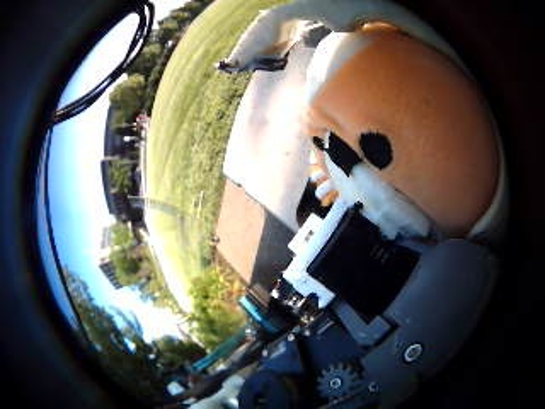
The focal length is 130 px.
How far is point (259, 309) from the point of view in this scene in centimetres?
32.8

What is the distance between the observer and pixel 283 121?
0.358 m

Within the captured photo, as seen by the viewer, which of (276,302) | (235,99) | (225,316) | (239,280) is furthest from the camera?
(239,280)

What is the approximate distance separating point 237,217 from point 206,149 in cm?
101.6

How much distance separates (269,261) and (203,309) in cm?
128.2

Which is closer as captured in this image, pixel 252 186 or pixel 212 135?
pixel 252 186

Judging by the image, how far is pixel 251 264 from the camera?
152.6 cm

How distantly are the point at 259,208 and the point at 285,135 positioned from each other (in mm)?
924

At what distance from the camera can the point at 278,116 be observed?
1.193ft

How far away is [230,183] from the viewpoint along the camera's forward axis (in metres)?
1.421

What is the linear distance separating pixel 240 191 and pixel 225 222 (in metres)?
0.559

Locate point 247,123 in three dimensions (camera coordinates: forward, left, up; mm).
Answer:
(437, 89, 291)

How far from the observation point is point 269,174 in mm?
430

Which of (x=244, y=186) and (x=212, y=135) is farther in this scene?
(x=212, y=135)

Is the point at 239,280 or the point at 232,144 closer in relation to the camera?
the point at 232,144

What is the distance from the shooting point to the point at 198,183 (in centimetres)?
186.8

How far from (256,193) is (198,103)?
222.0cm

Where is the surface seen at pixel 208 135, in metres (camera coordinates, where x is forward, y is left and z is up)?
(1.499, 0.833, 0.871)

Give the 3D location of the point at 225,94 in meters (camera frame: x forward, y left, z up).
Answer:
(1.192, 0.537, 1.251)

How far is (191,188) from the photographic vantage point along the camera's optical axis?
6.826 ft

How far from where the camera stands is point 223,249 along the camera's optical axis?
6.022 ft

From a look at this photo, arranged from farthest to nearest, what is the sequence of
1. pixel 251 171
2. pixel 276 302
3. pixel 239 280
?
pixel 239 280, pixel 251 171, pixel 276 302

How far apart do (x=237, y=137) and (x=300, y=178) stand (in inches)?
12.34
